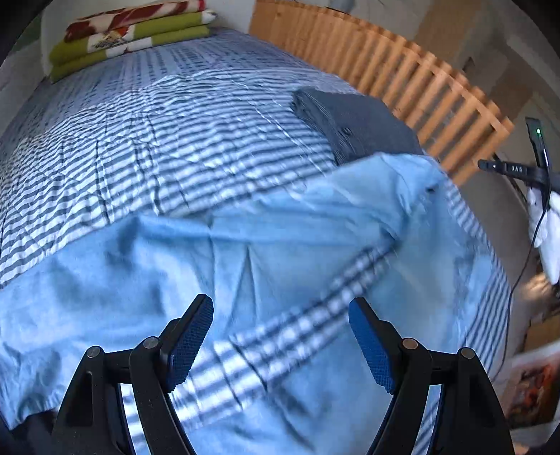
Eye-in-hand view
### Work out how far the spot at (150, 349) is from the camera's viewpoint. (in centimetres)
6.1

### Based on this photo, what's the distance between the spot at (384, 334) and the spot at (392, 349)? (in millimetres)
9

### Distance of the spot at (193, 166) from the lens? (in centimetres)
31.8

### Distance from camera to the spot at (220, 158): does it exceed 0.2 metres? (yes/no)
Yes

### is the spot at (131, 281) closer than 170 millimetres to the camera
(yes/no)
No

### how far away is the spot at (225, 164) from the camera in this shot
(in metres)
0.333

